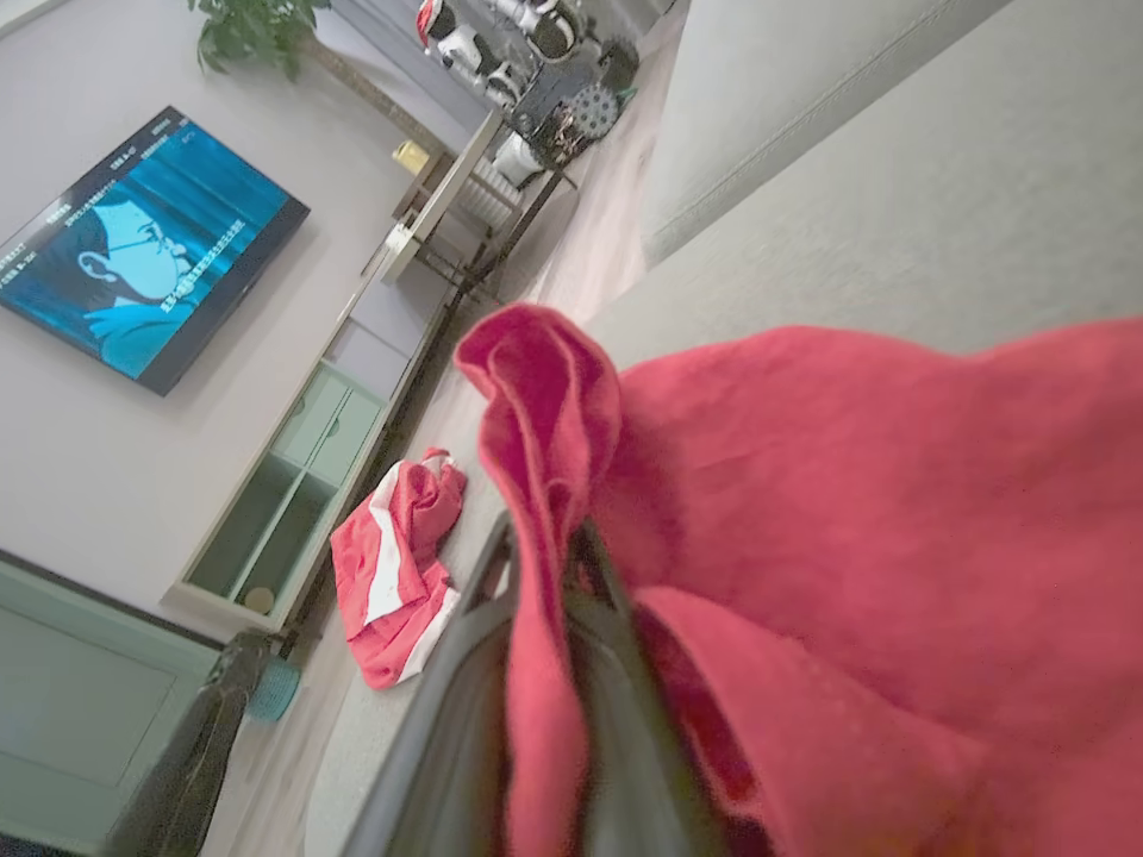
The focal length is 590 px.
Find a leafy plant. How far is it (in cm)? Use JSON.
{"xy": [237, 39], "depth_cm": 277.7}
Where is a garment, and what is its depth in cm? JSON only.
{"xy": [397, 596], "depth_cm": 45.2}
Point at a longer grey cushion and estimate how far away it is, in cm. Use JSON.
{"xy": [788, 63], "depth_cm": 50.5}
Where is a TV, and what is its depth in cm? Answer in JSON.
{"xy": [126, 269], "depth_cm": 224.1}
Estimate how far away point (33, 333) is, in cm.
202.2
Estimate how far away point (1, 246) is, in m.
2.02
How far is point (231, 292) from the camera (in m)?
2.46
